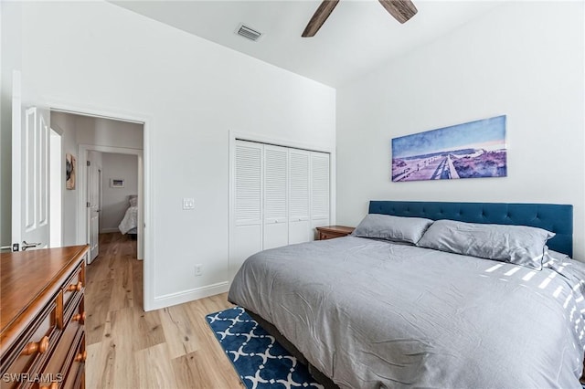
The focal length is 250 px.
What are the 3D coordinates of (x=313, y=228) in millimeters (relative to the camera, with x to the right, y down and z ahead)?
(321, 535, 3893)

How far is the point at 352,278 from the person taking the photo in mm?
1514

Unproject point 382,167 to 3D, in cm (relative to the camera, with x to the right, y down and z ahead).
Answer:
(123, -37, 341)

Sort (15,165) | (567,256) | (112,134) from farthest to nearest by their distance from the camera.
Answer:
(112,134) > (567,256) > (15,165)

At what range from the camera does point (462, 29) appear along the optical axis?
2.64 metres

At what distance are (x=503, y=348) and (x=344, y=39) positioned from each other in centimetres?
305

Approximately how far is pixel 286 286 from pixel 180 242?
1616 millimetres

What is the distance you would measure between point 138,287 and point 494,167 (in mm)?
4179

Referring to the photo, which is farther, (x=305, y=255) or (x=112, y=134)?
(x=112, y=134)

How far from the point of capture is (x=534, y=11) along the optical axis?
7.26 feet

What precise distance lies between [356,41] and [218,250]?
293cm

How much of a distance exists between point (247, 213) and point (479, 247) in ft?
7.94

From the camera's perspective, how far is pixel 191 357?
5.96 ft

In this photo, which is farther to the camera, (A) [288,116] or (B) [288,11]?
(A) [288,116]

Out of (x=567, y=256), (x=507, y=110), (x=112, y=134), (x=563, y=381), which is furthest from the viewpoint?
(x=112, y=134)

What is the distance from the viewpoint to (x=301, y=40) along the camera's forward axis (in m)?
2.86

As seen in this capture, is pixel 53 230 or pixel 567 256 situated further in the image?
pixel 53 230

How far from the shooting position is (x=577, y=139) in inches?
79.4

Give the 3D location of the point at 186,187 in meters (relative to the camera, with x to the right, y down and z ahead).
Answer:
(-1.17, -0.08, 2.74)

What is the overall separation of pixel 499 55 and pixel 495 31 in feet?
0.79

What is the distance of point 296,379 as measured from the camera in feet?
5.25

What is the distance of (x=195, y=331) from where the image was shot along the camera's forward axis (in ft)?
7.13

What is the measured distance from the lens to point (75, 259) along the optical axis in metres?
1.02
